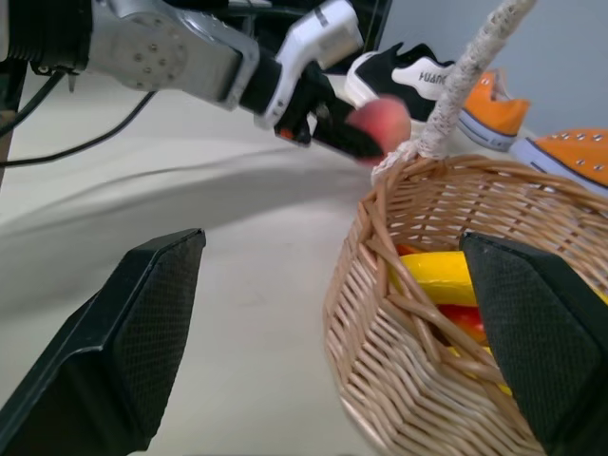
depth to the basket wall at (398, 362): 16cm
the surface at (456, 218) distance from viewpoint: 29cm
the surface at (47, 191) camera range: 31cm
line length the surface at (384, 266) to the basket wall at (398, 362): 4cm
